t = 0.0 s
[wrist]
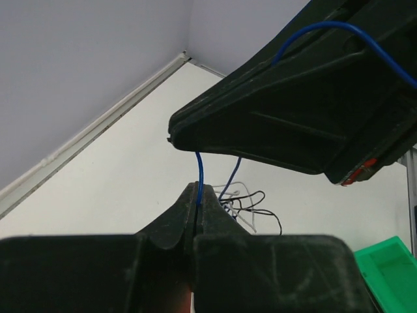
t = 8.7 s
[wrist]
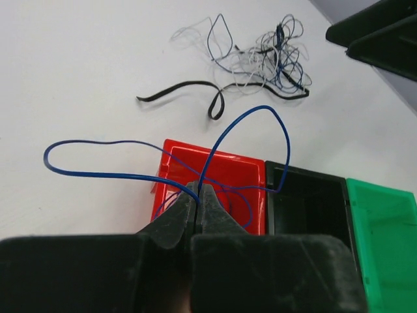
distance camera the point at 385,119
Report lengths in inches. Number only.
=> 21.5
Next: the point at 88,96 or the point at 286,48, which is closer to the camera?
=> point at 88,96
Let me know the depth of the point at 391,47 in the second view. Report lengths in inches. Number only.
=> 7.9
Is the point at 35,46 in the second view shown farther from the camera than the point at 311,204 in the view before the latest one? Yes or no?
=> No
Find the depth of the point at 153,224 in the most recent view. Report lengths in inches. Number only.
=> 3.4
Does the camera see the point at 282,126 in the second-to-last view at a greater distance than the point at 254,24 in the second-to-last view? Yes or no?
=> No
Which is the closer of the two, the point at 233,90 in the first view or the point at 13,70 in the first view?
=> point at 233,90 in the first view
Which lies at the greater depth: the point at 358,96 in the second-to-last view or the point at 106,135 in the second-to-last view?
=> point at 106,135 in the second-to-last view
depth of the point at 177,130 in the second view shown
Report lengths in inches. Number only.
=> 14.6
